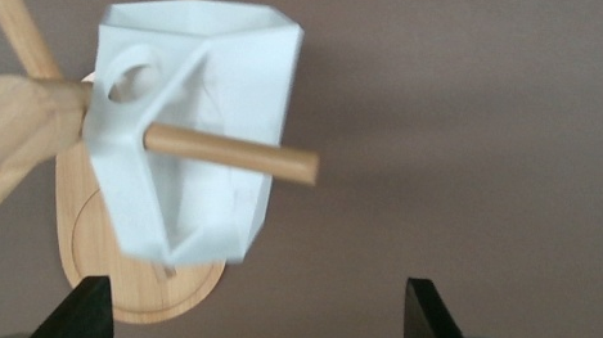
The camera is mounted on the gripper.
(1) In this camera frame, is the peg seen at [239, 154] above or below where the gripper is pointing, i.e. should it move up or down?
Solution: up
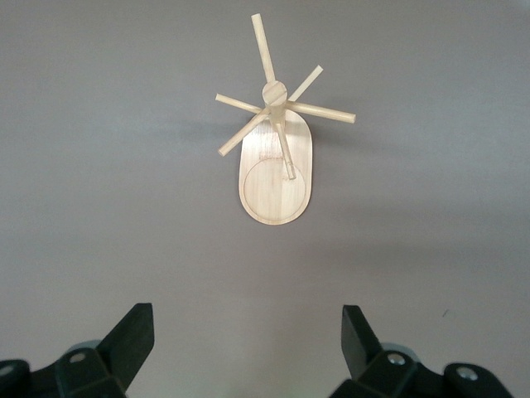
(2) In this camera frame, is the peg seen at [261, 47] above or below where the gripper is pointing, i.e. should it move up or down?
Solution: up
